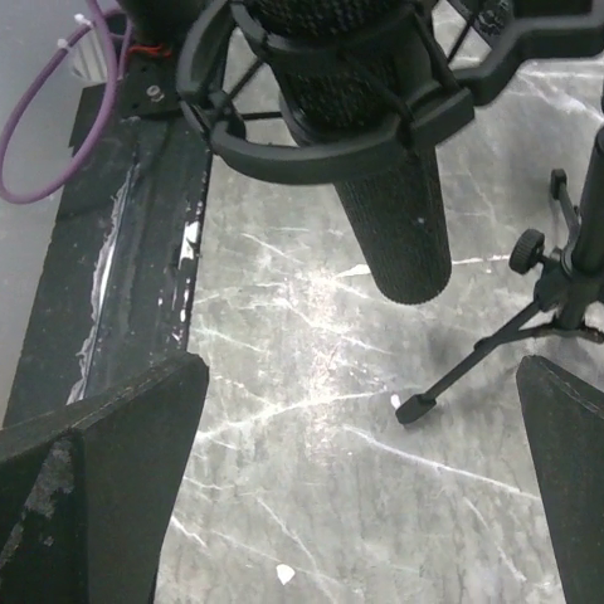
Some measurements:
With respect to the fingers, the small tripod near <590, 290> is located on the right.
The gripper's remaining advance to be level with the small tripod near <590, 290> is 0.07 m.
